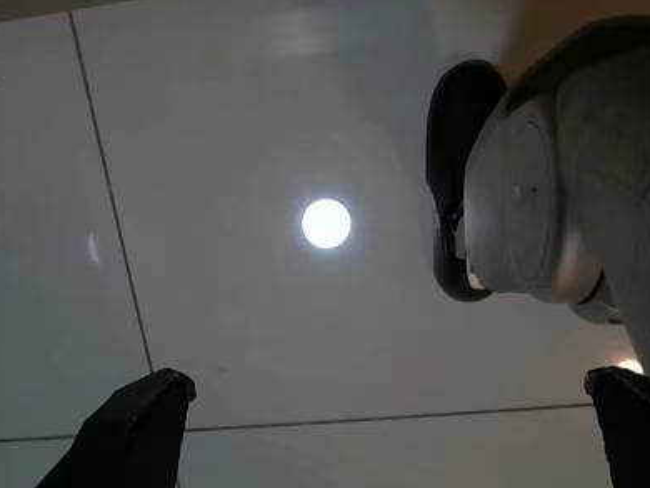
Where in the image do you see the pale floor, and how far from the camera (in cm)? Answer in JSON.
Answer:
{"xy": [289, 335], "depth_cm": 66.6}

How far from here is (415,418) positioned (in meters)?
0.675

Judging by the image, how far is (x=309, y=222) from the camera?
63.3cm

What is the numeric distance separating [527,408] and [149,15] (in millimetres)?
514

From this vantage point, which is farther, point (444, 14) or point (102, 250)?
point (102, 250)

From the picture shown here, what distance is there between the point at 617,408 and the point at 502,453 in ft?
2.049

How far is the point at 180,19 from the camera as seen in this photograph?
598 millimetres

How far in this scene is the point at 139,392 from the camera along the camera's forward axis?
0.314ft

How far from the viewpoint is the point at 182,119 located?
62.2cm

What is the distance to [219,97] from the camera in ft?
2.009

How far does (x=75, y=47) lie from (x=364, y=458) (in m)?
0.487

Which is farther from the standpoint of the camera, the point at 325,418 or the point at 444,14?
the point at 325,418

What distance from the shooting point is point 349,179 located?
618 millimetres

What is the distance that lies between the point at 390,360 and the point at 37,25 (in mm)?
447

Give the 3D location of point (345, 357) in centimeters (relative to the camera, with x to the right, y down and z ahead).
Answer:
(2.2, 11.4, 66.5)

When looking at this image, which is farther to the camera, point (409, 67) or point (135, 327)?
point (135, 327)

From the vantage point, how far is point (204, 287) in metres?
0.662

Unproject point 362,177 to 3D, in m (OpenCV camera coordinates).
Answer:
(0.035, -0.060, 0.617)
